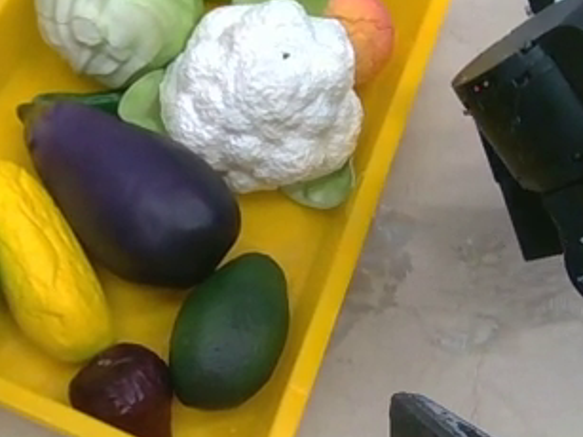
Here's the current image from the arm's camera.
Need depth of pixel column 445, row 200 from the camera. [centimetres]
54.4 cm.
So how far away from us is pixel column 561, row 403 in this picture in centimetres?
49.6 cm.
Check the photo: how much farther is pixel column 14, row 54 than pixel column 259, row 432 in centimetres?
7.7 cm.
Estimate how far pixel column 259, row 432 lies from pixel column 206, row 240 in the physical scene. [centimetres]
10.1 cm.
